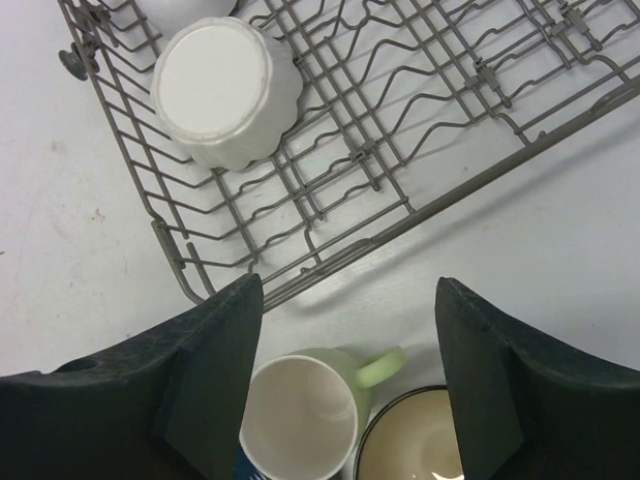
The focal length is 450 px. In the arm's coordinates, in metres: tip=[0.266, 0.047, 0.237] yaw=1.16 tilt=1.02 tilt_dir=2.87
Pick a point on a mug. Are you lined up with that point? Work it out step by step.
Mug: at (309, 394)
Where the gripper would land if lowered vertically: (411, 290)
Gap right in the image: about -0.080 m
Gap up in the image: about -0.083 m
Image right, in the arm's axes = (cos(yaw), sin(yaw)) = (cos(1.16), sin(1.16)) = (0.399, 0.917)
Image up, in the arm's axes = (-sin(yaw), cos(yaw)) = (-0.917, 0.399)
Move = gap right * image right + gap up * image up = -0.080 * (0.399, 0.917) + (-0.083) * (-0.917, 0.399) = (0.044, -0.106) m
Goal = tip + move = (0.266, 0.047) + (0.044, -0.106) = (0.310, -0.059) m
Distance to move = sqrt(0.044^2 + (-0.106)^2) = 0.115 m
Lined up (within 0.02 m)? 0.115 >= 0.02, so no
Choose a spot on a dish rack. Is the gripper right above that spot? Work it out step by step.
Dish rack: at (437, 63)
Where the gripper would land if lowered vertically: (411, 290)
Gap right in the image: about 0.026 m
Gap up in the image: about 0.201 m
Image right, in the arm's axes = (cos(yaw), sin(yaw)) = (cos(1.16), sin(1.16)) = (0.399, 0.917)
Image up, in the arm's axes = (-sin(yaw), cos(yaw)) = (-0.917, 0.399)
Move = gap right * image right + gap up * image up = 0.026 * (0.399, 0.917) + 0.201 * (-0.917, 0.399) = (-0.174, 0.104) m
Goal = tip + move = (0.266, 0.047) + (-0.174, 0.104) = (0.092, 0.151) m
Distance to move = sqrt((-0.174)^2 + 0.104^2) = 0.203 m
Lined up (within 0.02 m)? 0.203 >= 0.02, so no
